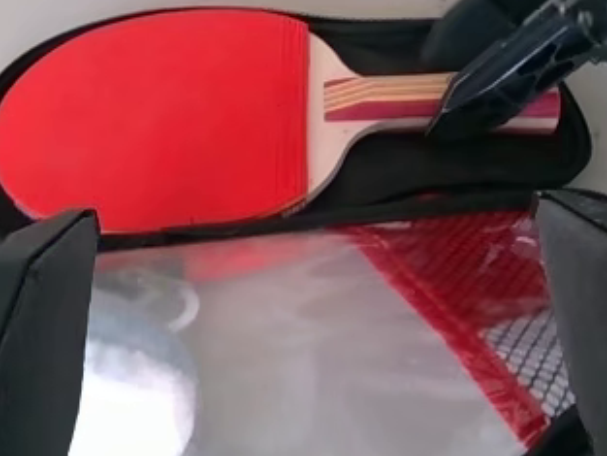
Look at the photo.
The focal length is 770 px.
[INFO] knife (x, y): not in the image
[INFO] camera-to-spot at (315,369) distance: 29 centimetres
